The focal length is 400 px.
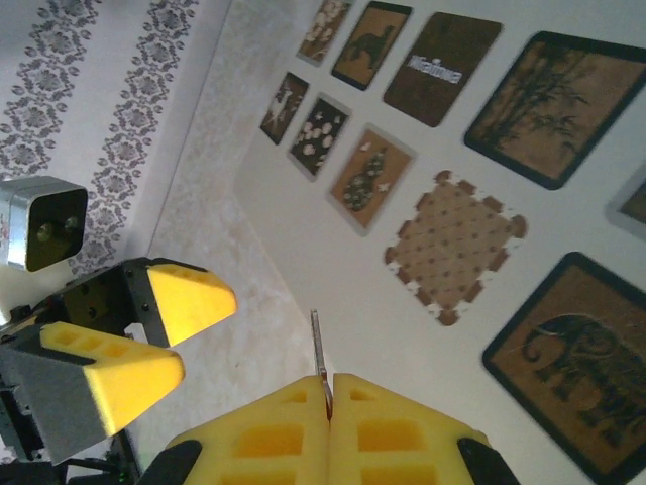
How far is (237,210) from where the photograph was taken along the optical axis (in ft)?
1.464

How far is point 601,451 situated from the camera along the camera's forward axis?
85 mm

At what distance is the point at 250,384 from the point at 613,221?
12.16 inches

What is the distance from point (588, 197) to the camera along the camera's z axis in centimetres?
9.8

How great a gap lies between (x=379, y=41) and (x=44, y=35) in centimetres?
64.3

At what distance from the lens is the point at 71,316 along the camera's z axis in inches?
8.69

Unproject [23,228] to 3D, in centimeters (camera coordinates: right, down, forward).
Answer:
(-14.7, -0.9, 19.3)

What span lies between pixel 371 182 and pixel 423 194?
2.8 centimetres

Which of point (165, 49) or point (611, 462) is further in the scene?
point (165, 49)

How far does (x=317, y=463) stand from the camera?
0.058 meters

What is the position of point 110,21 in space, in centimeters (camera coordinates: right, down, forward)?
(-34.2, -36.2, 63.1)

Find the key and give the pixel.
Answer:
(317, 344)

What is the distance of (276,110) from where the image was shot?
0.243 m

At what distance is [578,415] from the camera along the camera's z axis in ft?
0.293

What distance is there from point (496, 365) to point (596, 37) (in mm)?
92

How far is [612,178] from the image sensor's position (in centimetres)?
9.5

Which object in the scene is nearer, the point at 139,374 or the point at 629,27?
the point at 629,27

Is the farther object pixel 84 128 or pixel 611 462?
pixel 84 128
